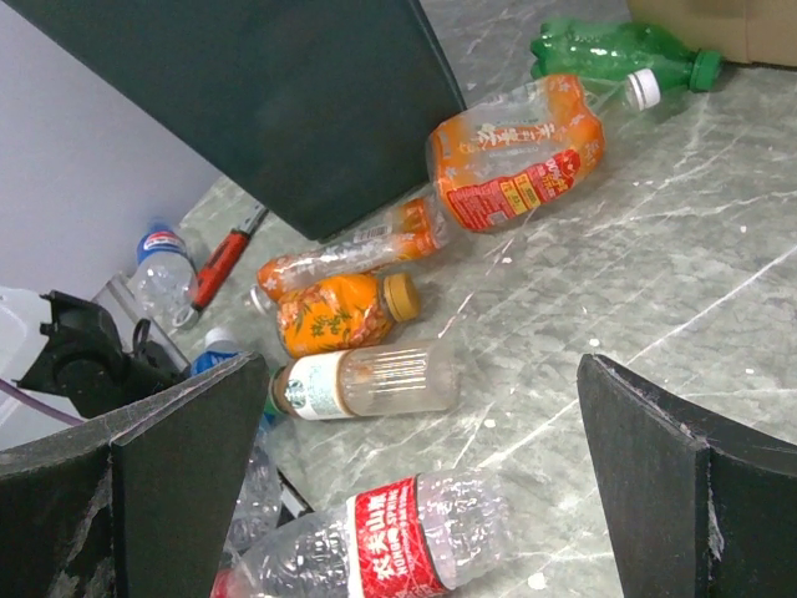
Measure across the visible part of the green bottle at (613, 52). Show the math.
Physical span ≈ 16.1 cm
Edges: (531, 45), (720, 63)
Span in the image = √((720 − 531)² + (63 − 45)²) = 190 px
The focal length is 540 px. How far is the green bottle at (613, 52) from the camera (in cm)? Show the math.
Depth = focal length × physical span ÷ span in the image = 540 × 16.1 ÷ 190 = 45.8 cm
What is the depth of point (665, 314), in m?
0.372
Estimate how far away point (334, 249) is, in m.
0.473
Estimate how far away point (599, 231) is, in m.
0.432
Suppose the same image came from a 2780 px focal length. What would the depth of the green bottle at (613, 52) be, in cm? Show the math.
Depth = focal length × physical span ÷ span in the image = 2780 × 16.1 ÷ 190 = 235.6 cm
